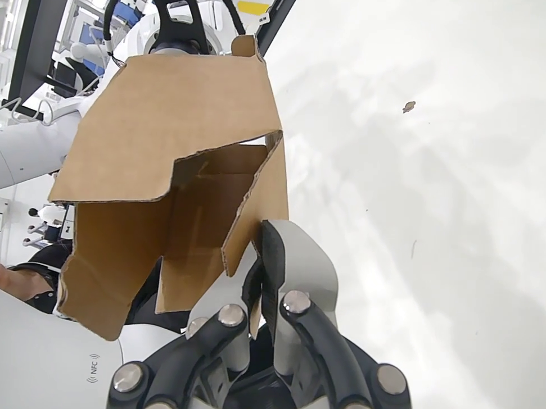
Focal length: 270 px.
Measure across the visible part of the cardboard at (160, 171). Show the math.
Actual span ≈ 14.8 cm
Edge pixels: (138, 56), (187, 309)
Apparent span = √((187 − 138)² + (309 − 56)²) = 258 px
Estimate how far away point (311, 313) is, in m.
0.08
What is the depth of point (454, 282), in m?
0.22
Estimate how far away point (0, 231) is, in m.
3.44
